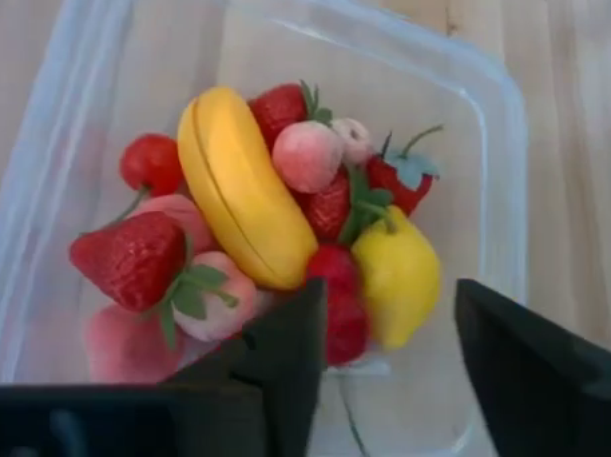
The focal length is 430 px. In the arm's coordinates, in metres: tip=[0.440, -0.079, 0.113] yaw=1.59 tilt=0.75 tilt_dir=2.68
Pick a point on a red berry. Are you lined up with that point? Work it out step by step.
Red berry: at (342, 297)
Spot straight below the gripper: (289, 323)
Error right in the picture ≈ 0.007 m
Error up in the picture ≈ 0.007 m
Picture right, in the arm's axes = (cos(yaw), sin(yaw)) = (cos(1.59), sin(1.59)) = (-0.019, 1.000)
Picture up, in the arm's axes = (-sin(yaw), cos(yaw)) = (-1.000, -0.019)
Move = error right × picture right + error up × picture up = 0.007 × (-0.019, 1.000) + 0.007 × (-1.000, -0.019) = (-0.007, 0.007) m
Goal = tip + move = (0.440, -0.079) + (-0.007, 0.007) = (0.433, -0.072) m
Distance to move = √((-0.007)² + 0.007²) = 0.010 m
Lined up (within 0.02 m)? 0.010 < 0.02, so yes
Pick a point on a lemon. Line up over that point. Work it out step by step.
Lemon: at (399, 273)
Spot straight below the gripper: (289, 323)
Error right in the picture ≈ 0.033 m
Error up in the picture ≈ 0.018 m
Picture right, in the arm's axes = (cos(yaw), sin(yaw)) = (cos(1.59), sin(1.59)) = (-0.019, 1.000)
Picture up, in the arm's axes = (-sin(yaw), cos(yaw)) = (-1.000, -0.019)
Move = error right × picture right + error up × picture up = 0.033 × (-0.019, 1.000) + 0.018 × (-1.000, -0.019) = (-0.019, 0.033) m
Goal = tip + move = (0.440, -0.079) + (-0.019, 0.033) = (0.421, -0.046) m
Distance to move = √((-0.019)² + 0.033²) = 0.038 m
Already lined up (within 0.02 m)? 0.038 ≥ 0.02, so no
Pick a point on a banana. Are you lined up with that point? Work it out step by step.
Banana: at (239, 182)
Spot straight below the gripper: (289, 323)
Error right in the picture ≈ -0.033 m
Error up in the picture ≈ 0.047 m
Picture right, in the arm's axes = (cos(yaw), sin(yaw)) = (cos(1.59), sin(1.59)) = (-0.019, 1.000)
Picture up, in the arm's axes = (-sin(yaw), cos(yaw)) = (-1.000, -0.019)
Move = error right × picture right + error up × picture up = -0.033 × (-0.019, 1.000) + 0.047 × (-1.000, -0.019) = (-0.046, -0.034) m
Goal = tip + move = (0.440, -0.079) + (-0.046, -0.034) = (0.394, -0.113) m
Distance to move = √((-0.046)² + (-0.034)²) = 0.057 m
Lined up (within 0.02 m)? 0.057 ≥ 0.02, so no
